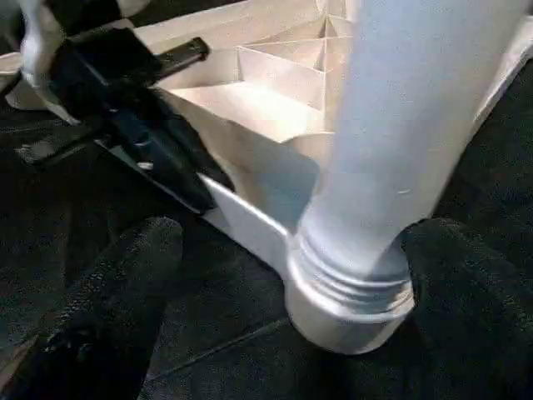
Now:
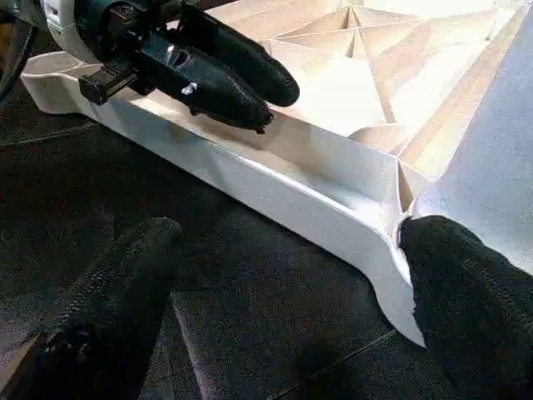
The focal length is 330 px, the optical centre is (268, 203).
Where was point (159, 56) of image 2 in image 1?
moved
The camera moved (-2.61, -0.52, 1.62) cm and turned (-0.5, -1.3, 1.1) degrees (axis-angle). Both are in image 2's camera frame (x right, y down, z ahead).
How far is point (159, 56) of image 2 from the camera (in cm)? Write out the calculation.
In image 1: it moved, so can't triangulate
Estimated depth: about 17.6 cm
